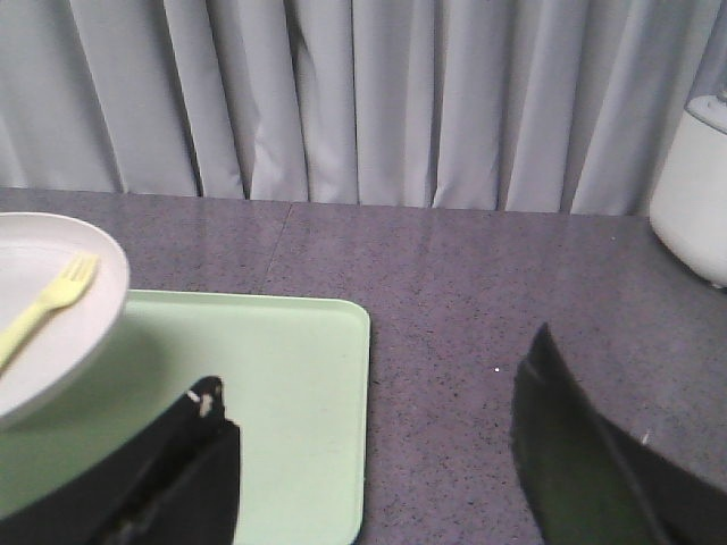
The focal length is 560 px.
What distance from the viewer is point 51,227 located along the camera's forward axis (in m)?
0.440

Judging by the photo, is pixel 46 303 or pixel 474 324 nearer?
pixel 46 303

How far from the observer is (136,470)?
79 millimetres

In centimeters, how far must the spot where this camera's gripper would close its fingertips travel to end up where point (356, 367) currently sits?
36.1

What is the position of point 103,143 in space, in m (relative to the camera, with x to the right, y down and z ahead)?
(-0.342, -0.155, 0.753)

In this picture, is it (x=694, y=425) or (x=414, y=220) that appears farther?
(x=414, y=220)

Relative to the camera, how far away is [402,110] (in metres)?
0.706

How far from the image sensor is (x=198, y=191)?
78.3 cm

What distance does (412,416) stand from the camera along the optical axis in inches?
16.95

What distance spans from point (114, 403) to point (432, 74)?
494 millimetres

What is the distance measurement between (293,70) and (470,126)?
232mm

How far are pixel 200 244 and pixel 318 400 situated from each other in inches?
11.64

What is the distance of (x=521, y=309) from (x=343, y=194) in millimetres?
311

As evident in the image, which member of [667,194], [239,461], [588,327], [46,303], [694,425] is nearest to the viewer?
[239,461]

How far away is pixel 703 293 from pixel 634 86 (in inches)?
9.92

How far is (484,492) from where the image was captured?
373 millimetres

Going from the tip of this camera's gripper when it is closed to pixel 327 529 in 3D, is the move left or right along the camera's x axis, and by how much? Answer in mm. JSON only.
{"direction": "left", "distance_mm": 23}

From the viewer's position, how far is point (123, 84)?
2.284 feet

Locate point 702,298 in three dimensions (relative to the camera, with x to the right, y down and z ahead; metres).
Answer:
(0.355, 0.040, 0.585)

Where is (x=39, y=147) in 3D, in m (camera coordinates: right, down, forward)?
(-0.429, -0.150, 0.754)

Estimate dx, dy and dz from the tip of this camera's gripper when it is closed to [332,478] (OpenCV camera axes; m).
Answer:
(-0.022, 0.115, 0.260)

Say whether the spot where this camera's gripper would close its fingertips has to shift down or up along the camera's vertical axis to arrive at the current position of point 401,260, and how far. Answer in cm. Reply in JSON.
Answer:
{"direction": "up", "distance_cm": 3.0}

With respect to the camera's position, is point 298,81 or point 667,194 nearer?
point 667,194

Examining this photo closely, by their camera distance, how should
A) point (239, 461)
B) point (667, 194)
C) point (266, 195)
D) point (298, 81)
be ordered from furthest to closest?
point (266, 195), point (298, 81), point (667, 194), point (239, 461)

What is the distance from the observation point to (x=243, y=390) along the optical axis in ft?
1.463

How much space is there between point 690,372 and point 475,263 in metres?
0.233

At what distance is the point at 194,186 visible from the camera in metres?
0.775
